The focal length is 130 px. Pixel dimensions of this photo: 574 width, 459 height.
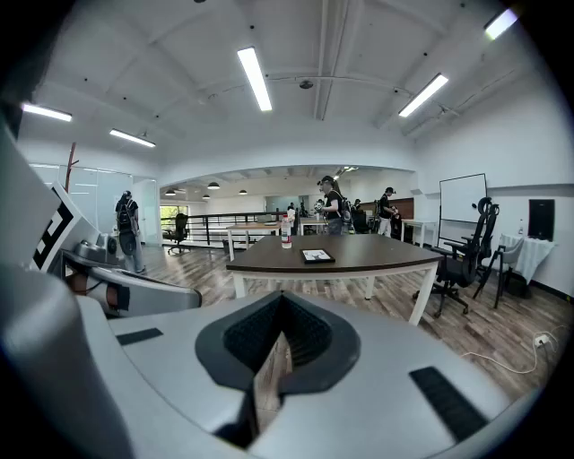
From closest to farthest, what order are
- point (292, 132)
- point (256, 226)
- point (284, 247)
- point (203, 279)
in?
point (284, 247), point (203, 279), point (256, 226), point (292, 132)

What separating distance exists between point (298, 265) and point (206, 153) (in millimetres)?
4068

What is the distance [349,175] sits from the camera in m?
5.413

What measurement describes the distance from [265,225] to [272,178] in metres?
3.089

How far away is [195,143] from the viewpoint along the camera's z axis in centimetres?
316.6

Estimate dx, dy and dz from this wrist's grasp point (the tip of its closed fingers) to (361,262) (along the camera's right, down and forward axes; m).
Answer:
(0.377, 0.117, 0.482)

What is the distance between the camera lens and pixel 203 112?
244.0cm

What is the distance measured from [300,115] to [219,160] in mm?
2403

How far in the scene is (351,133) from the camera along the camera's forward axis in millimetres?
2802

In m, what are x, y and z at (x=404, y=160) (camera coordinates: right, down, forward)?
(3.161, -1.768, 2.684)

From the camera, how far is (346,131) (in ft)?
9.209

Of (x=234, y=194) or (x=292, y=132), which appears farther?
(x=234, y=194)

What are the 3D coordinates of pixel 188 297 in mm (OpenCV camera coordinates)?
(-79, 58, 91)

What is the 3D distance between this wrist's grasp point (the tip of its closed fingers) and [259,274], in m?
0.549

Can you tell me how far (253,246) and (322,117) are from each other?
348.2 cm

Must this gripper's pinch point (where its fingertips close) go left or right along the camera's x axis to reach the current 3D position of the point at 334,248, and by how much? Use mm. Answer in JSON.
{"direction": "right", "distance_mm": 332}

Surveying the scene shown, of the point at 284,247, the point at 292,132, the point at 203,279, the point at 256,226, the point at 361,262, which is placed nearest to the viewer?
the point at 361,262

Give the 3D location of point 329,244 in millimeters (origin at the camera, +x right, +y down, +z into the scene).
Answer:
(326, 127, 950)

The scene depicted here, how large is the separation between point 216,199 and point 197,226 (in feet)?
5.175

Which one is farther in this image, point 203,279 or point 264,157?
point 264,157

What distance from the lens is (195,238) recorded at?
4103mm

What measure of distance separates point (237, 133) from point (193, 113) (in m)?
1.252

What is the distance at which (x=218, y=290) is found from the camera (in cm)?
162.5

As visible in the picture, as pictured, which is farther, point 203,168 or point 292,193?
point 292,193

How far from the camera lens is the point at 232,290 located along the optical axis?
5.411ft

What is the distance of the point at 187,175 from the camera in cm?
338.1

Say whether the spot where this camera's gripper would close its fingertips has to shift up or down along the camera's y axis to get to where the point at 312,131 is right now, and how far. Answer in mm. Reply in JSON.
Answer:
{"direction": "up", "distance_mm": 2393}
